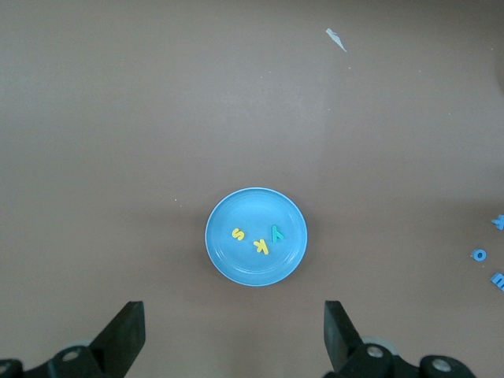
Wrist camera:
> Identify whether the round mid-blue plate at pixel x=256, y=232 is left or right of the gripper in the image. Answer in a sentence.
The answer is right.
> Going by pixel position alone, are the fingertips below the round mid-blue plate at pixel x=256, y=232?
Yes.
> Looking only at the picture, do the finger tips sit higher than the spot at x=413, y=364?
Yes.
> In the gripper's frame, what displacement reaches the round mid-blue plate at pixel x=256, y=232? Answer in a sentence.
It's 13 mm to the right, 57 mm down and 442 mm forward.
